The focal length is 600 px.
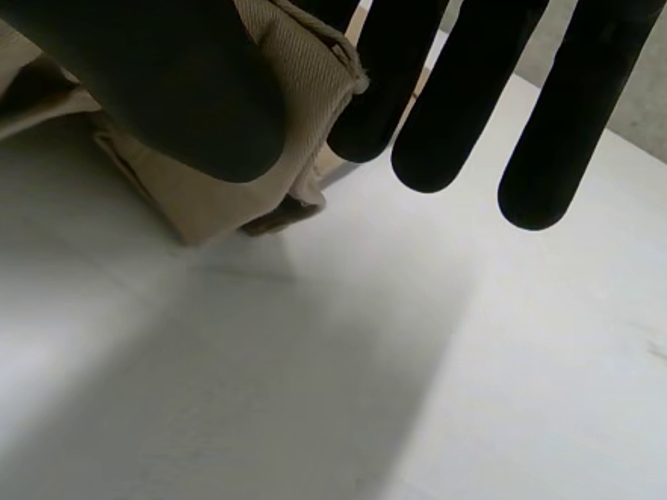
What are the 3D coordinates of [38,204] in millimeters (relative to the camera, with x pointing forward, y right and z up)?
(198, -97, 15)

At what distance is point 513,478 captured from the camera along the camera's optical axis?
201 mm

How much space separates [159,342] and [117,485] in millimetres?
44

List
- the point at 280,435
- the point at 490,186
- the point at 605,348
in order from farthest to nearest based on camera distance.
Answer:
the point at 490,186, the point at 605,348, the point at 280,435

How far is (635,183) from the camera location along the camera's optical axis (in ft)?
1.630

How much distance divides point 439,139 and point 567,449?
147mm

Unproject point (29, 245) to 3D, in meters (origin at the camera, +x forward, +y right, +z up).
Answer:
(0.186, -0.094, 0.002)

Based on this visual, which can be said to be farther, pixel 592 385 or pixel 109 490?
pixel 592 385

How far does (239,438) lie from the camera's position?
0.549 ft

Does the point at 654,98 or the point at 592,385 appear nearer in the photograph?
the point at 592,385

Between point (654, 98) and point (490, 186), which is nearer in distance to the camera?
point (490, 186)

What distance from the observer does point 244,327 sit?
0.646 ft

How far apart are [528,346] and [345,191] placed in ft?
0.356

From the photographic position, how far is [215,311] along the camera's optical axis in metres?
0.197

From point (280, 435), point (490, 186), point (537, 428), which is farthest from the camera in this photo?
point (490, 186)

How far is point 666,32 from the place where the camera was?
0.553 meters

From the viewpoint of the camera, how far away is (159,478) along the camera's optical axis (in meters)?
0.150

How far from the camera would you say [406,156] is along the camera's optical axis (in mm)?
135

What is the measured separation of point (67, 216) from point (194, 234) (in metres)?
0.042

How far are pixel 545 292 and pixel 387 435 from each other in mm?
141

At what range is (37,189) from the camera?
20.2cm

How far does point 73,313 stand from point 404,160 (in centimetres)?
10.6

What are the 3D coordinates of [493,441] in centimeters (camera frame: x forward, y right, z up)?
(20.8, 5.5, -6.6)
